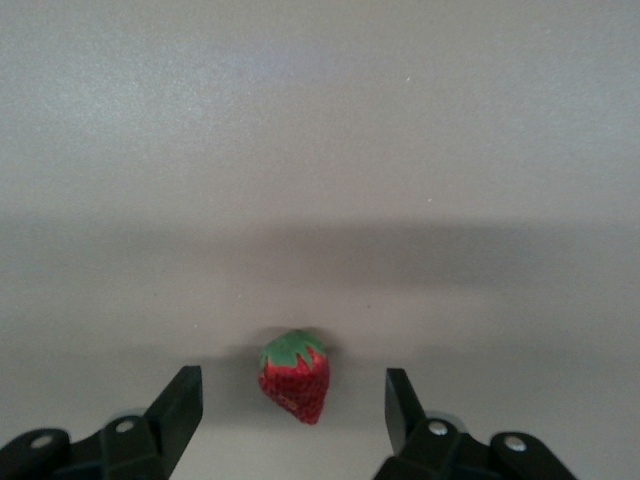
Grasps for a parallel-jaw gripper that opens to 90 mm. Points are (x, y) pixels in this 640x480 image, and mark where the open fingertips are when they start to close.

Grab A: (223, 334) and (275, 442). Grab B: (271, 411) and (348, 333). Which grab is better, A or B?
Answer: B

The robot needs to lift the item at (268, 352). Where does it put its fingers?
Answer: [[238, 367], [353, 375]]

